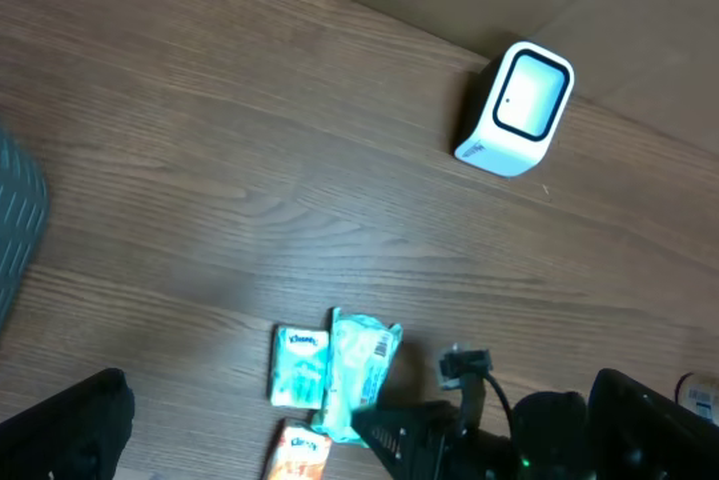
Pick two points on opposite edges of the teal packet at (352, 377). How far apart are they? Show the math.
True span ≈ 12.6 cm
Edges: (337, 442), (368, 316)
Span in the image = √((368 − 337)² + (442 − 316)²) = 130 px
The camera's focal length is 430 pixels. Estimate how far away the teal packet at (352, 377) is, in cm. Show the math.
Distance = focal length × true span ÷ span in the image = 430 × 12.6 ÷ 130 = 41.7 cm
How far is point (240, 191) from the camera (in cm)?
44.8
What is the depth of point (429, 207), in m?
0.502
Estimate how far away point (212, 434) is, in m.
0.418
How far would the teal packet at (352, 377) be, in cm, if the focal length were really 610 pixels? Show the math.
Distance = focal length × true span ÷ span in the image = 610 × 12.6 ÷ 130 = 59.1 cm
